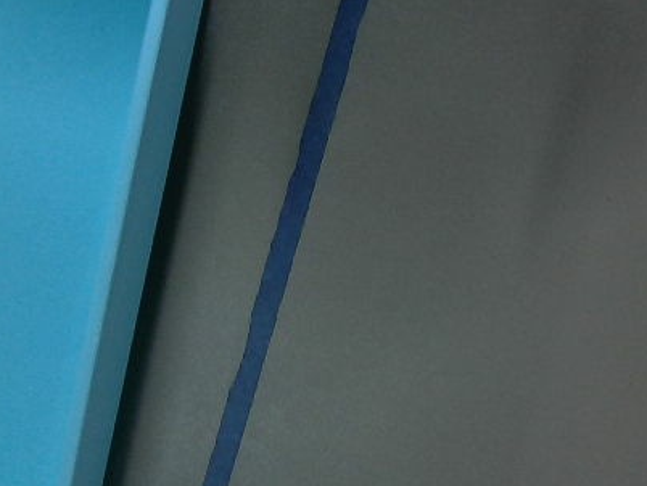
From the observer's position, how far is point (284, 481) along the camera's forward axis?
1.032 ft

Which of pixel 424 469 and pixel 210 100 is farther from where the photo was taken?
pixel 424 469

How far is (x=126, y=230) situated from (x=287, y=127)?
4.16 inches

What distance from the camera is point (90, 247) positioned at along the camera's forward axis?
0.30m

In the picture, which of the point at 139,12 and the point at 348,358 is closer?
the point at 139,12

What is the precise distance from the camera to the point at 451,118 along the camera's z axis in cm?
29.2

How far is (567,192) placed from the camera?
11.70 inches

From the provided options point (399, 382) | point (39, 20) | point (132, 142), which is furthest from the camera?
point (399, 382)

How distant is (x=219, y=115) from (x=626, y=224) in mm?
168

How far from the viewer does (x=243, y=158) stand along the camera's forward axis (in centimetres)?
29.3

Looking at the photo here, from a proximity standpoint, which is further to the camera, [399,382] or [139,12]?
[399,382]

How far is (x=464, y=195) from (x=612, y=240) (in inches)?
2.49

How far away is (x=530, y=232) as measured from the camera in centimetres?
30.0

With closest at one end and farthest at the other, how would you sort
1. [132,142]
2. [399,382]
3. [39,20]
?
[132,142], [39,20], [399,382]

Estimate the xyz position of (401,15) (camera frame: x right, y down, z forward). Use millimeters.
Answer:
(30, -87, 285)

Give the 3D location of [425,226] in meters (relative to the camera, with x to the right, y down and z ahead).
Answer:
(0.041, -0.007, 0.298)

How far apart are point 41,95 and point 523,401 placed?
0.754 feet

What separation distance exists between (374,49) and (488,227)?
0.08 m

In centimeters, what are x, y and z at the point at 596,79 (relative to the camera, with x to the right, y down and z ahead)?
(10.6, -6.4, 29.0)

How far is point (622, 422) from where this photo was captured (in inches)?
12.33

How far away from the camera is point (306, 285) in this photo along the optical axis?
0.30 metres

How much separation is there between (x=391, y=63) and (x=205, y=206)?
9.2cm

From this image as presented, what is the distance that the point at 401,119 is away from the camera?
29.2 centimetres
